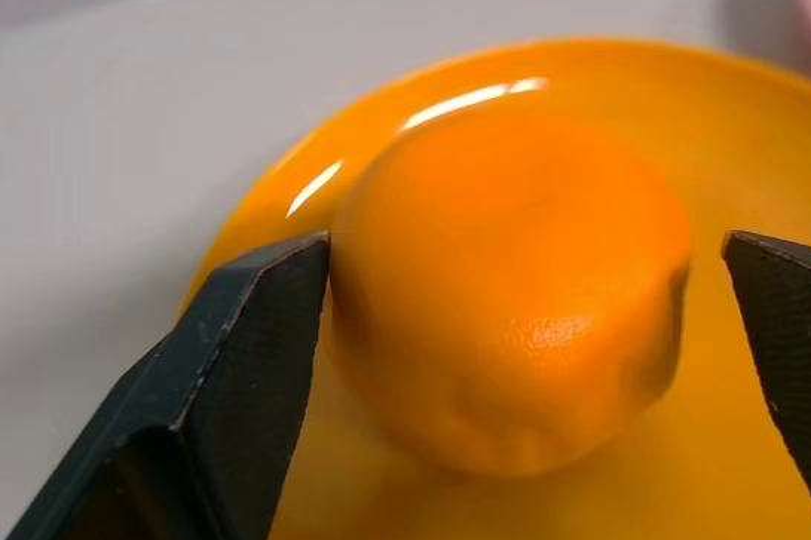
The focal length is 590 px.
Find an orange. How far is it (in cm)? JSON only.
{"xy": [513, 288], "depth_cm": 8.3}
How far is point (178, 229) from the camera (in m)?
0.177
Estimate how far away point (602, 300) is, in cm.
8.5
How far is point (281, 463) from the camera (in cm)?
7.5
